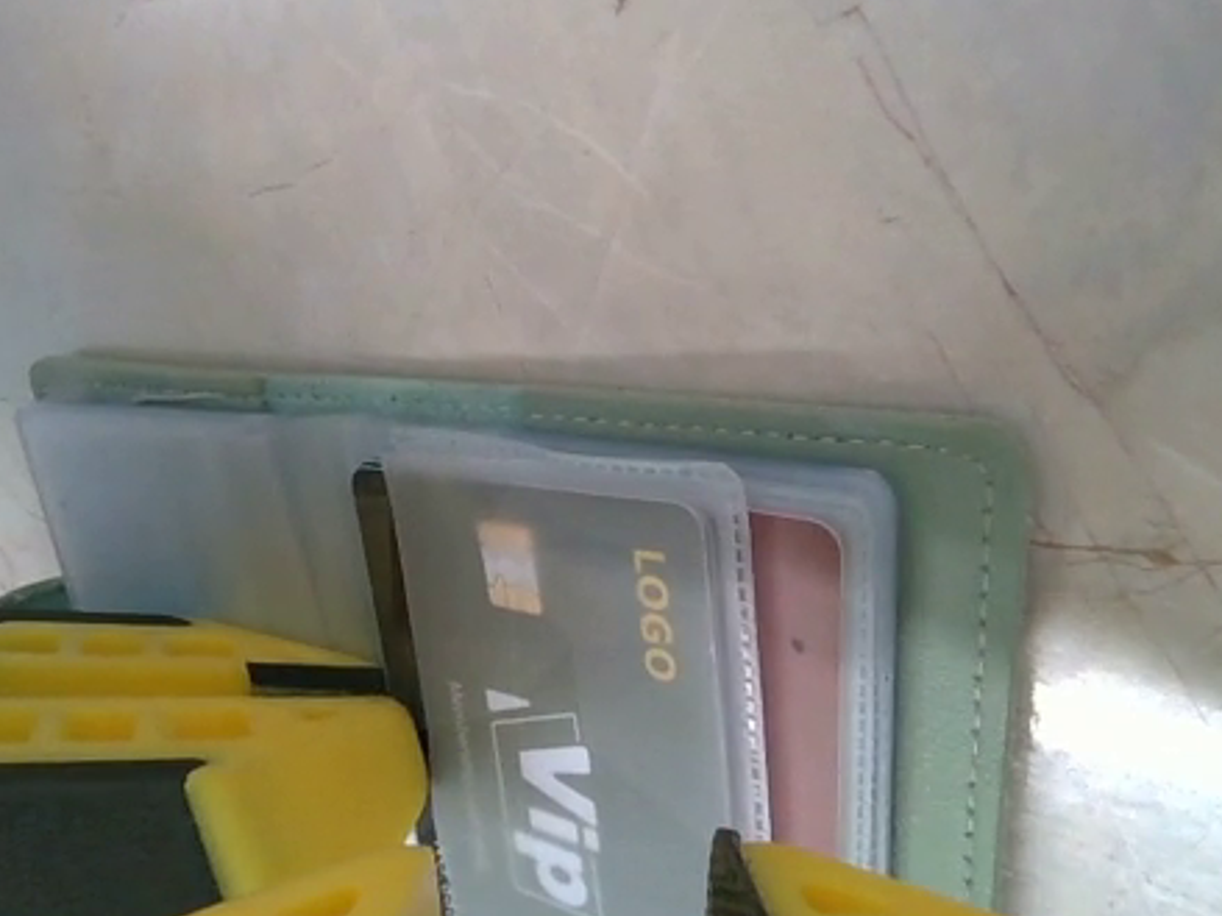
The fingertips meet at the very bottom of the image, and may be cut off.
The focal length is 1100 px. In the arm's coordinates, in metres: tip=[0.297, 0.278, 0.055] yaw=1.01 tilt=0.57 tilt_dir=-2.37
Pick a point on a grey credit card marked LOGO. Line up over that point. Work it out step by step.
Grey credit card marked LOGO: pixel (546, 764)
Spot straight below the gripper: (734, 726)
Offset right in the picture ≈ -0.025 m
Offset up in the picture ≈ -0.013 m
Picture right, in the arm's axes = (cos(yaw), sin(yaw)) = (cos(1.01), sin(1.01)) = (0.532, 0.847)
Picture up, in the arm's axes = (-sin(yaw), cos(yaw)) = (-0.847, 0.532)
Move = offset right × picture right + offset up × picture up = -0.025 × (0.532, 0.847) + (-0.013) × (-0.847, 0.532) = (-0.002, -0.028) m
New position = tip + move = (0.297, 0.278) + (-0.002, -0.028) = (0.295, 0.250) m
Length of the move = √((-0.002)² + (-0.028)²) = 0.028 m
Lined up already (within 0.02 m)? 0.028 ≥ 0.02, so no
